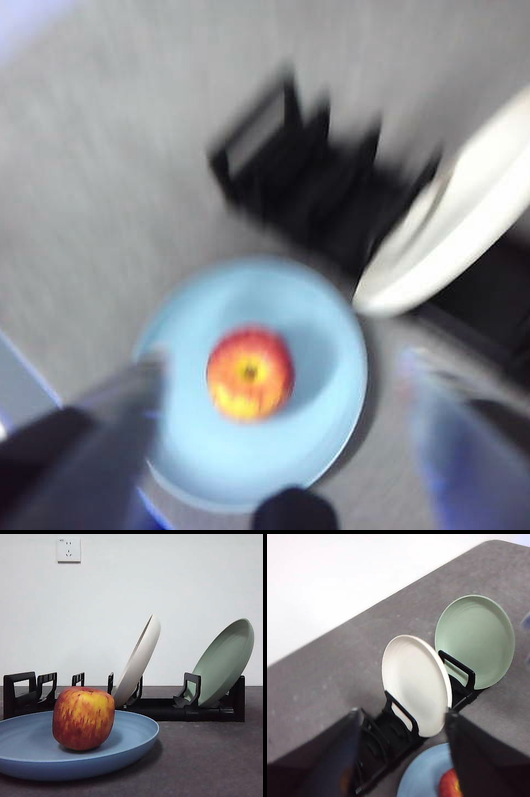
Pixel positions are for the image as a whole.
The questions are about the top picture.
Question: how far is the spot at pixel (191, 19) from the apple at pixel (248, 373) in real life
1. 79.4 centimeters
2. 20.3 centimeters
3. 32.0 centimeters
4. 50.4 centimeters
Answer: 4.

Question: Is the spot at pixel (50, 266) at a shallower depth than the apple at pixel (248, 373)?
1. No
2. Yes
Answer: 1.

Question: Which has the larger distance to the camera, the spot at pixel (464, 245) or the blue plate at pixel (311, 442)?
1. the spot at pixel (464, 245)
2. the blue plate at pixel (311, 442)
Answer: 2.

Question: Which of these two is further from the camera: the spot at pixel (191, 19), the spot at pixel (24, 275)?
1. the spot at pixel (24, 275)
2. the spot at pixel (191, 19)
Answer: 2.

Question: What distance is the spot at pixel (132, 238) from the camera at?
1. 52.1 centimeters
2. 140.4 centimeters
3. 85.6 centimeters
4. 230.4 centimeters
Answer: 1.

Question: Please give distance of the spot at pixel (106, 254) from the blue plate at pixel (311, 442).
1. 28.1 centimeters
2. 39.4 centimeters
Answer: 1.

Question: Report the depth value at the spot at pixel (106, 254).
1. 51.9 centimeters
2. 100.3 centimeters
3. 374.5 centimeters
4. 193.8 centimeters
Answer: 1.

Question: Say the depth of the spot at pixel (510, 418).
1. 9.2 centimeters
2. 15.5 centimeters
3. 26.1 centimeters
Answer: 1.

